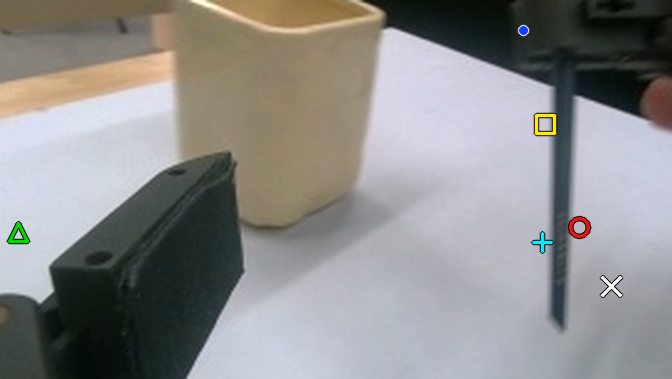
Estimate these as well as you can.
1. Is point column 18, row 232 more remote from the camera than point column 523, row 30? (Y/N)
Y
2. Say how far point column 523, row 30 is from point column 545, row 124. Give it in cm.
Approx. 29.0 centimeters
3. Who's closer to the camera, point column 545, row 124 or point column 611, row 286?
Point column 611, row 286
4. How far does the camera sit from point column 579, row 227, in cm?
Approx. 31.6 centimeters
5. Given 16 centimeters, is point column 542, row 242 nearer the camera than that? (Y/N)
N
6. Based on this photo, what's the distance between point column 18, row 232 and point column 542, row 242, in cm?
Approx. 27.2 centimeters
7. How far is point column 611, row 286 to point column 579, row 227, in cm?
Approx. 5.3 centimeters
